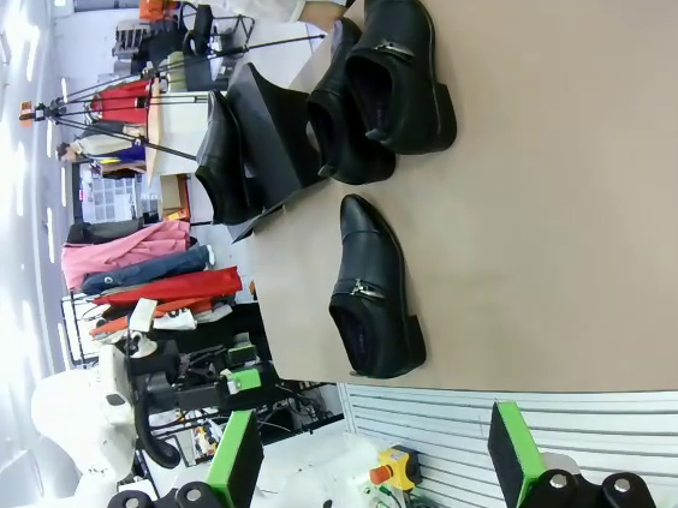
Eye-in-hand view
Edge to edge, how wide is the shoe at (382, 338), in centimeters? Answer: about 10.1 cm
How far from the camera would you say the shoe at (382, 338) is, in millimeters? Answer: about 564 mm
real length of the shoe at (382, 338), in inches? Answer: about 10.6 in
